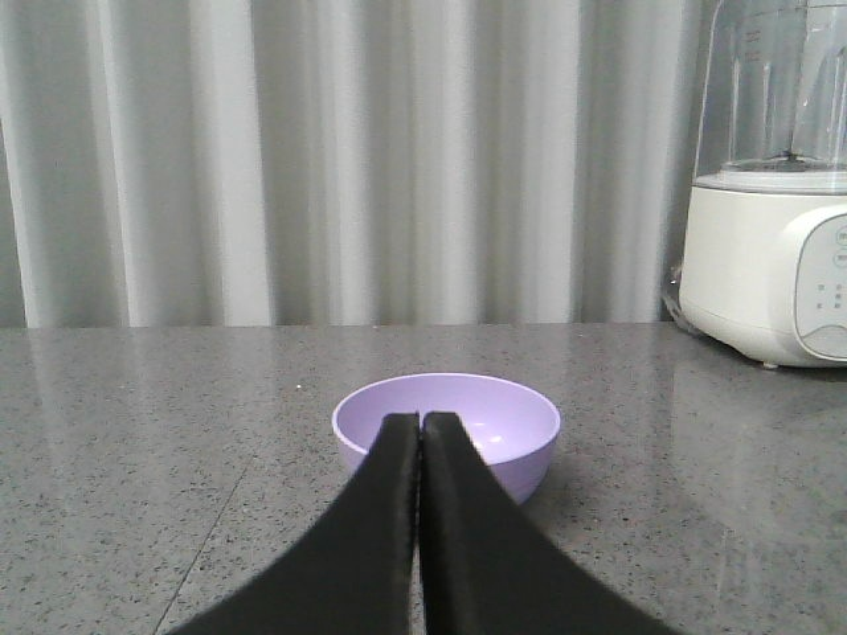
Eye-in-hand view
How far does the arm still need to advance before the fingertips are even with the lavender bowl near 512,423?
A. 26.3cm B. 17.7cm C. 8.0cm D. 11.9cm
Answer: A
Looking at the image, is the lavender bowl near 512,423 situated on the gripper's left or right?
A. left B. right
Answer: B
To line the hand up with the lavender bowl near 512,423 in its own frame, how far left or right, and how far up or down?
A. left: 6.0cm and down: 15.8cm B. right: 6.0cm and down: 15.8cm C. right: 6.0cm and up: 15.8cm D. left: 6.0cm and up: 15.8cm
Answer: B
